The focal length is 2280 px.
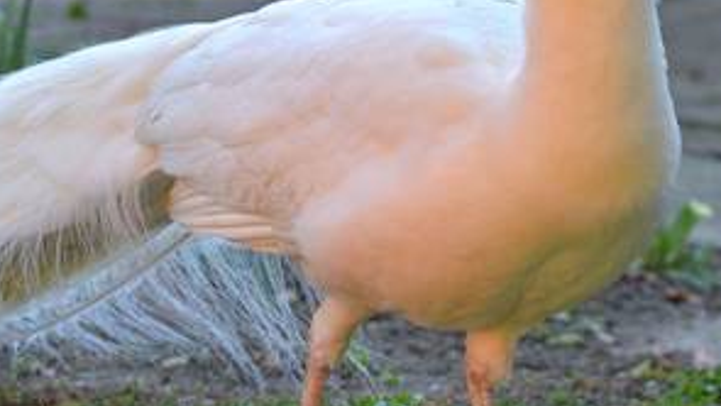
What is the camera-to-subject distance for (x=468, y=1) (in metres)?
3.24

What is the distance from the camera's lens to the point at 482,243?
2904mm

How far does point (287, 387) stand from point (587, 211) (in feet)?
4.08

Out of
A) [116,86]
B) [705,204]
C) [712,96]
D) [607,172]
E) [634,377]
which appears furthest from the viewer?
[712,96]

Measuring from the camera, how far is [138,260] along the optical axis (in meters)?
3.70

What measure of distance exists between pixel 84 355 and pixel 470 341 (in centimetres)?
101

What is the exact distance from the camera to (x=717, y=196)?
5.29 meters

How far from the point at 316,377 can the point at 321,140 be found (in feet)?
1.16

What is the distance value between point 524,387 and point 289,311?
0.43 metres

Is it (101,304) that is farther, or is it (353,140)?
(101,304)

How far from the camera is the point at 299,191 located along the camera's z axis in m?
3.14

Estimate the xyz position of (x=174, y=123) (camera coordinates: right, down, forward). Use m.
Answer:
(-0.27, -0.11, 3.28)

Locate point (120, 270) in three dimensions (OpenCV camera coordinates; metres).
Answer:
(-0.39, 0.11, 3.70)

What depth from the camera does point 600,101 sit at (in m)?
2.80

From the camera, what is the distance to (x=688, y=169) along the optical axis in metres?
5.52

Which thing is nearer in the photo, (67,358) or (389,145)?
(389,145)

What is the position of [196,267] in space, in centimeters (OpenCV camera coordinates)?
(-27, 11, 382)

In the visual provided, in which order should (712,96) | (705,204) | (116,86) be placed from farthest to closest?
(712,96) → (705,204) → (116,86)

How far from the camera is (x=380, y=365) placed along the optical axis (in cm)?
411

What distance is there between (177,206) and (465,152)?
0.63 metres

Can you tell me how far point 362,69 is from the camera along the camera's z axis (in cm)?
310

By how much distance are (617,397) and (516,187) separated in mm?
1184
